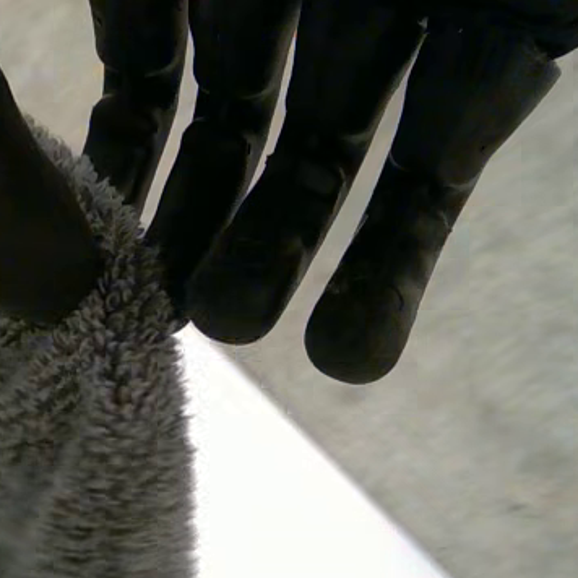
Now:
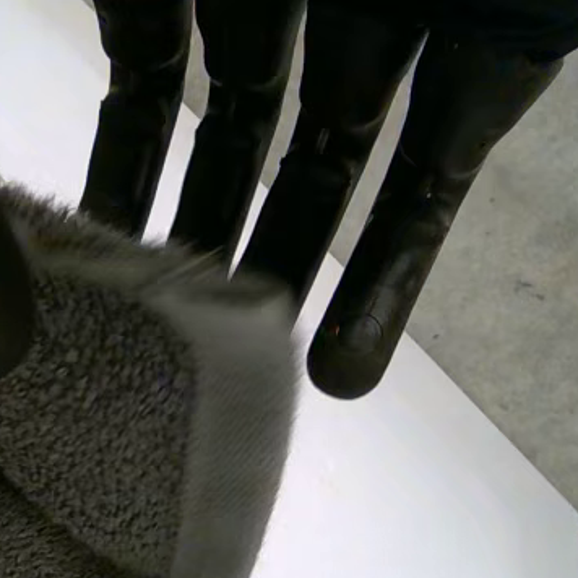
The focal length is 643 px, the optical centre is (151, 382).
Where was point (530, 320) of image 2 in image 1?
[527, 538]
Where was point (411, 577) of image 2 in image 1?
out of view
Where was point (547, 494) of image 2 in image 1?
out of view
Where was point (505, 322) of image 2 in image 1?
[505, 539]
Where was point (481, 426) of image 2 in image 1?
out of view
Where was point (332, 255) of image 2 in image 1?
[343, 471]
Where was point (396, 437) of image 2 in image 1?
out of view
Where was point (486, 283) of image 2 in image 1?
[483, 503]
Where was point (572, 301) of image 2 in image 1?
[563, 523]
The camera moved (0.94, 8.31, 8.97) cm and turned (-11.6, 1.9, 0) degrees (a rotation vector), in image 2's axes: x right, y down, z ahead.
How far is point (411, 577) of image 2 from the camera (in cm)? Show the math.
Match in image 1: out of view, so can't triangulate
Estimated depth: about 31.3 cm
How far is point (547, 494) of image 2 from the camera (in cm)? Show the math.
Match in image 1: out of view, so can't triangulate
Estimated depth: about 59.1 cm
